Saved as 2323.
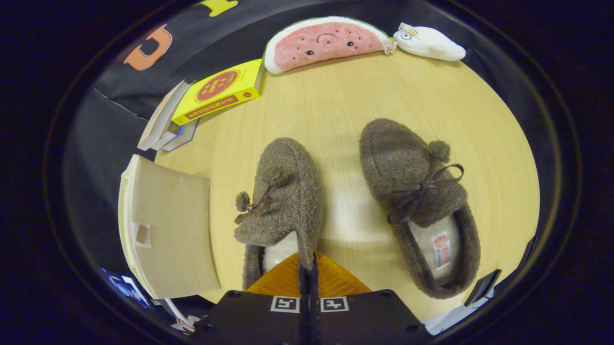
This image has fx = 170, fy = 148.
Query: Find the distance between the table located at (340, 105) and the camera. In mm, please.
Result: ~254 millimetres
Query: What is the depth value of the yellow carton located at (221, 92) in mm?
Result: ~310 millimetres
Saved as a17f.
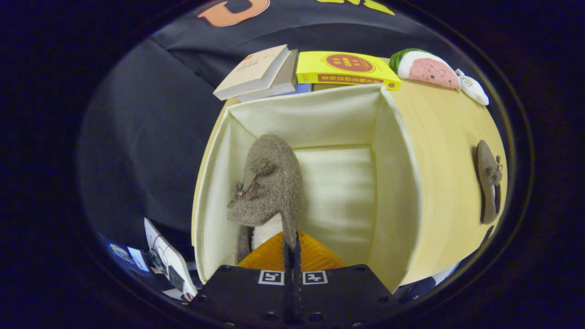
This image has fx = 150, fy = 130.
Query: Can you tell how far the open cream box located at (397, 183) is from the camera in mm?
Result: ~116 millimetres
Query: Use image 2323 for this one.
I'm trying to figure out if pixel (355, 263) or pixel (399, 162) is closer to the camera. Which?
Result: pixel (399, 162)
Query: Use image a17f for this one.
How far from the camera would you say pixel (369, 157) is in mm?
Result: ~235 millimetres
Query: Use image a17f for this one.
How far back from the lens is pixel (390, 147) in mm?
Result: ~126 millimetres
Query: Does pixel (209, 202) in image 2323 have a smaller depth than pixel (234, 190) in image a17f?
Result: no
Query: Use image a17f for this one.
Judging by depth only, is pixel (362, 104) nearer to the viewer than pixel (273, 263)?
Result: no
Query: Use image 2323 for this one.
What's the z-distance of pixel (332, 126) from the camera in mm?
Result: ~243 millimetres
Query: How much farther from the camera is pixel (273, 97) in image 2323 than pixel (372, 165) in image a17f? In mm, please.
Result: 86 millimetres
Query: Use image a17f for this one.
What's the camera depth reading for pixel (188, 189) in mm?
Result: ~609 millimetres
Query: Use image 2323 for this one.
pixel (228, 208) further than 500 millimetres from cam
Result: no
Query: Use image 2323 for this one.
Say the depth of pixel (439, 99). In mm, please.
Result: ~202 millimetres
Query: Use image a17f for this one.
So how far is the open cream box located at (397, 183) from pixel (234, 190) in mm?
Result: ~182 millimetres
